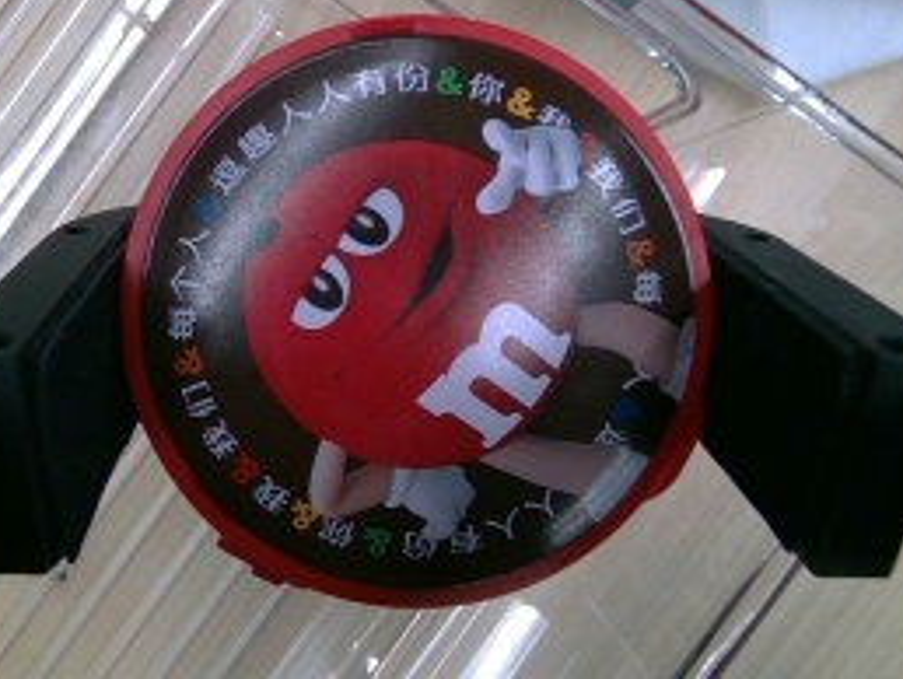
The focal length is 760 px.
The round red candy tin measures 0.059 m across.
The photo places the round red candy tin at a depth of 0.075 m.
